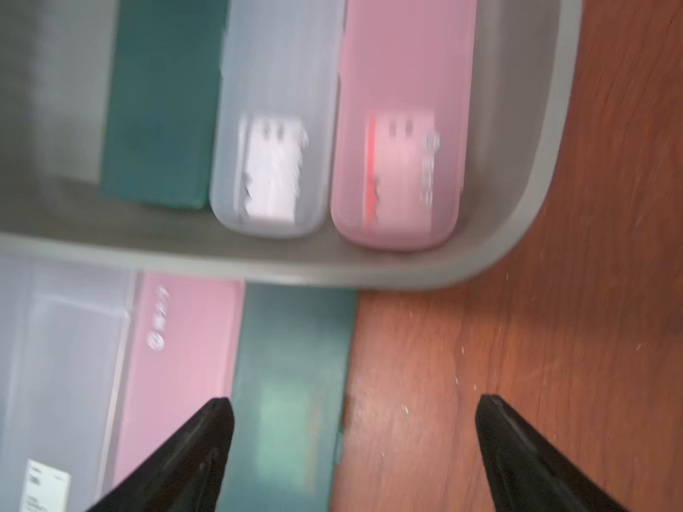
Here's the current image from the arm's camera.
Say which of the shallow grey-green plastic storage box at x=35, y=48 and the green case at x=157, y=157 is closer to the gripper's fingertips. The green case
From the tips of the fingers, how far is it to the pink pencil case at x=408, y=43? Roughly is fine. Around 17 cm
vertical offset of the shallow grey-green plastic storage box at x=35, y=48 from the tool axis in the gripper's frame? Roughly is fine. Up 12 cm
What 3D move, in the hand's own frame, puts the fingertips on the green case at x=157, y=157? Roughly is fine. Left 13 cm, then up 6 cm, then forward 13 cm
